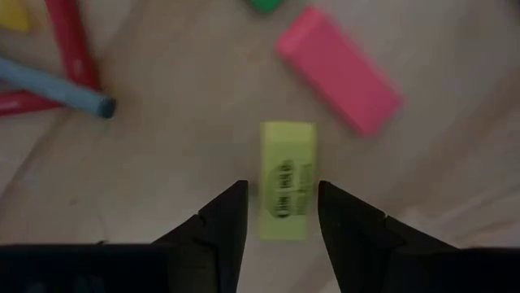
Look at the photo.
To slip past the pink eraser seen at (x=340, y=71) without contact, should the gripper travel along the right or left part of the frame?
left
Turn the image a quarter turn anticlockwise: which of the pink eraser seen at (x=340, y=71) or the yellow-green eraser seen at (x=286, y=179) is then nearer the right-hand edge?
the yellow-green eraser
